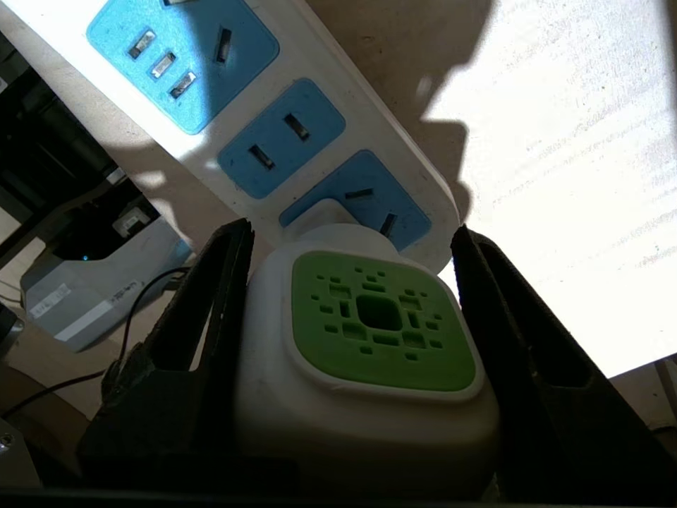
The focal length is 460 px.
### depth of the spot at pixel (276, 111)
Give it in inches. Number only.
4.9

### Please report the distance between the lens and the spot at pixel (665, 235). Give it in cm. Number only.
21.0

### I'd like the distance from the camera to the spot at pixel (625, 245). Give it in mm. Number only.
210

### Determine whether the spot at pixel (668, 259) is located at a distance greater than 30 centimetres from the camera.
No

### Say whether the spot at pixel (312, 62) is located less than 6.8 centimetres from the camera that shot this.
No

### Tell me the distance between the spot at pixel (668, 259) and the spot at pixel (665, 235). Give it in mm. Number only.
15

